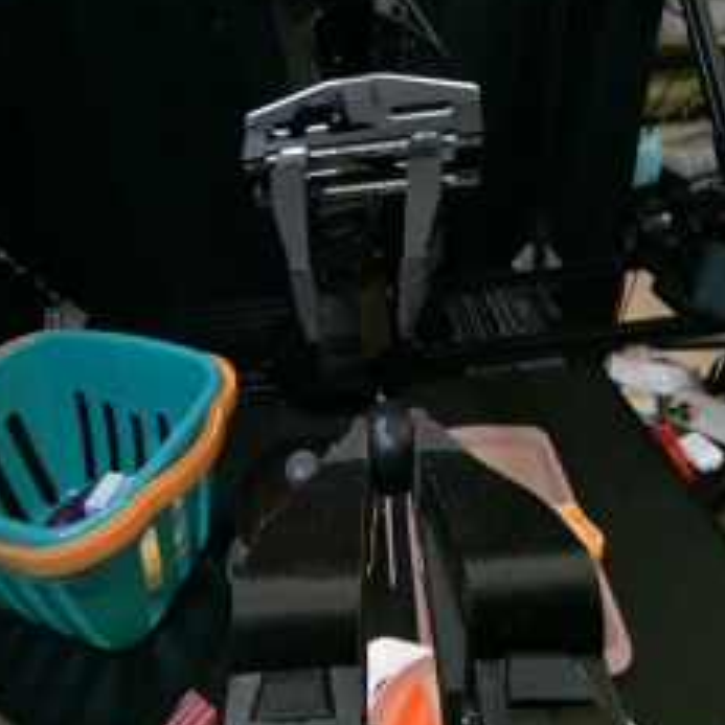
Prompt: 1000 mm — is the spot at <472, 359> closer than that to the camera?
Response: Yes.

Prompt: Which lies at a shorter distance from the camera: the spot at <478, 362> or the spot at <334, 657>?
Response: The spot at <334, 657>.

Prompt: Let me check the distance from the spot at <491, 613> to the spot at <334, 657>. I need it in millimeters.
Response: Approx. 23 mm.

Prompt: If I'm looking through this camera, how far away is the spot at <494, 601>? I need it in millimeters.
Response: Approx. 71 mm.

